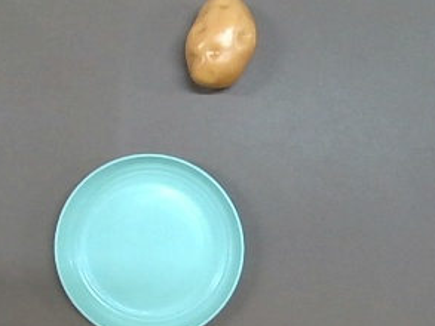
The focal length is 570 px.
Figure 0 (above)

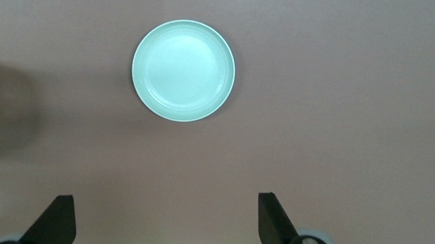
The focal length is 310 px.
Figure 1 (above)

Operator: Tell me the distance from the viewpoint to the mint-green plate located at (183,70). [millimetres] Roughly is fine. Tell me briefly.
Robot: Approximately 613mm.
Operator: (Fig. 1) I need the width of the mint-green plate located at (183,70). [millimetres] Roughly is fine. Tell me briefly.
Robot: Approximately 199mm.
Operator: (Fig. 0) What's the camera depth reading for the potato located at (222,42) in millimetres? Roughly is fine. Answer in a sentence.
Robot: The potato located at (222,42) sits about 553mm away.
